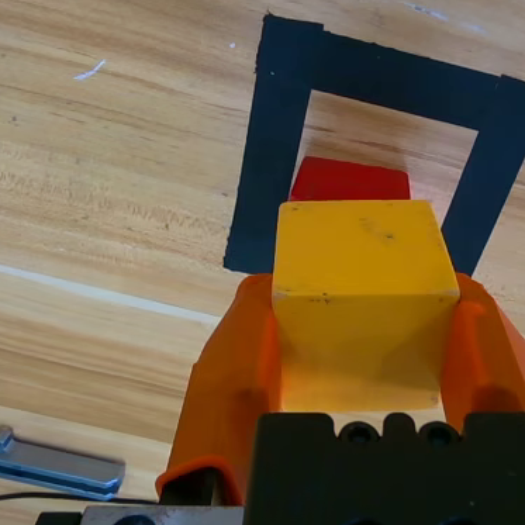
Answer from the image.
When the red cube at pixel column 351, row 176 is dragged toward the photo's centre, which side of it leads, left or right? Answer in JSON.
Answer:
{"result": "left"}
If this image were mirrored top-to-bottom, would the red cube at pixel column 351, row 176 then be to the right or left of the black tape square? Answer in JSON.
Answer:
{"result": "left"}
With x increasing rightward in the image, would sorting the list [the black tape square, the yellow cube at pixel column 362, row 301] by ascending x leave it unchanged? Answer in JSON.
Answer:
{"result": "no"}
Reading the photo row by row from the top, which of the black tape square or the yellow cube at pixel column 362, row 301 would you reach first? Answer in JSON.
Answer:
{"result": "the black tape square"}
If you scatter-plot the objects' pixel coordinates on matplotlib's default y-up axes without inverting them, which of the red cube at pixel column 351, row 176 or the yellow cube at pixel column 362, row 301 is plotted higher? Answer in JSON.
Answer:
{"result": "the yellow cube"}
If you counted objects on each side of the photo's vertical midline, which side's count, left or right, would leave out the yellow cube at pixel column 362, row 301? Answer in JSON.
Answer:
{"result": "left"}
